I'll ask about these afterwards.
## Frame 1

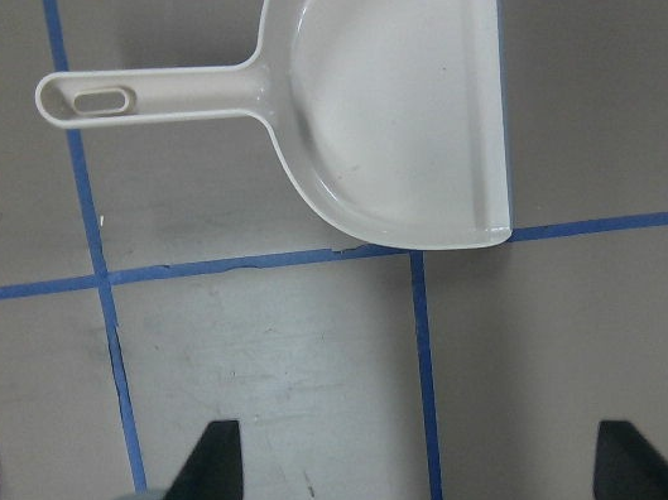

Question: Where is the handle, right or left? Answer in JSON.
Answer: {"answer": "left"}

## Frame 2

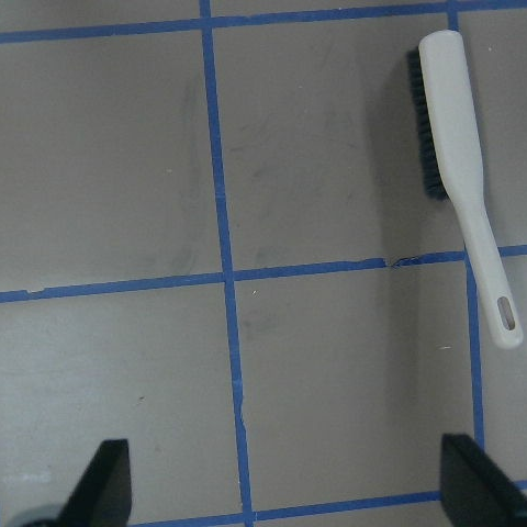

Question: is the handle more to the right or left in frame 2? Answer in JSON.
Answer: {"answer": "right"}

